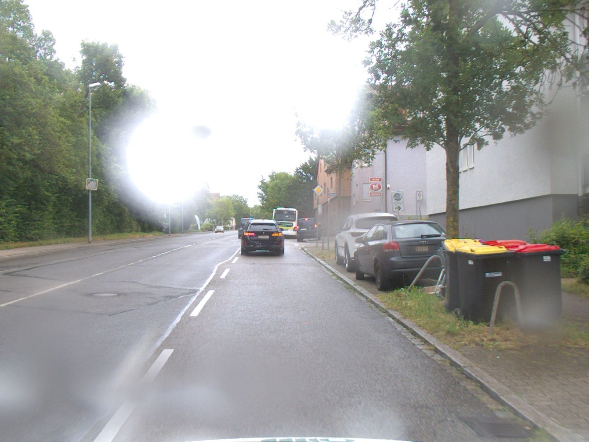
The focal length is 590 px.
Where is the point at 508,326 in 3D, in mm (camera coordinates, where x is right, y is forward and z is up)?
(2859, 8040, -1341)

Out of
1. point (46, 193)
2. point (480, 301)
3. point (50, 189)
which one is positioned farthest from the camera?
point (46, 193)

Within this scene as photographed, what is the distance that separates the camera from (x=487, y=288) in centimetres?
830

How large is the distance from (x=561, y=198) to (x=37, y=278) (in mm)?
13950

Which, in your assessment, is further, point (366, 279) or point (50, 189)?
point (50, 189)

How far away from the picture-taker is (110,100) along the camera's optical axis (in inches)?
2104

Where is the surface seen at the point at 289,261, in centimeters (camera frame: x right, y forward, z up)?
(-18, 2096, -135)

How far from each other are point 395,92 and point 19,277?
10088 millimetres

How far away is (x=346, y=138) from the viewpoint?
23859 millimetres

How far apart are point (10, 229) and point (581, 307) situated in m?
30.0

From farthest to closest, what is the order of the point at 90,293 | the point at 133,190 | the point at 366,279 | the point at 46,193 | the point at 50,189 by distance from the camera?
the point at 133,190, the point at 46,193, the point at 50,189, the point at 366,279, the point at 90,293

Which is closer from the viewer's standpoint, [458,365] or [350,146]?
[458,365]

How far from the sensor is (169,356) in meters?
6.60

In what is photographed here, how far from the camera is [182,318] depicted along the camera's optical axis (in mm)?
8705

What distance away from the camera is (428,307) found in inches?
359

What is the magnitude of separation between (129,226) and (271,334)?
61.6m

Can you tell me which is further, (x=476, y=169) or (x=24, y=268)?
(x=476, y=169)

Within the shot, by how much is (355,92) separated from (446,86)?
17433 millimetres

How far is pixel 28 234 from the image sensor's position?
3509 cm

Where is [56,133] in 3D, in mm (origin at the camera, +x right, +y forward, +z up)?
(-14124, 34841, 4956)

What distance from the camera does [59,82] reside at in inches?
1547

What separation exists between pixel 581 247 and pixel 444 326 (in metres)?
8.26

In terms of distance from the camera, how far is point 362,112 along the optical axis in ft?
79.7
